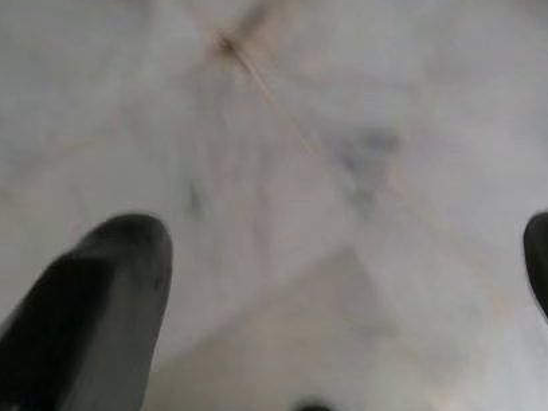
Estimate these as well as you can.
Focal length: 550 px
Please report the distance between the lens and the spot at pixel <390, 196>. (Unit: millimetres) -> 667 millimetres
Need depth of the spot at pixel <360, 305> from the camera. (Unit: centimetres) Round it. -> 64 centimetres
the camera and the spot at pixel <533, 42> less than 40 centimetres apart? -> no
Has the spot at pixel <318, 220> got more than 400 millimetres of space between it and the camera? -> yes
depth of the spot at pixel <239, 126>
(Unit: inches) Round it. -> 29 inches
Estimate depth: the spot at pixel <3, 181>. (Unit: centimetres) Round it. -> 82 centimetres
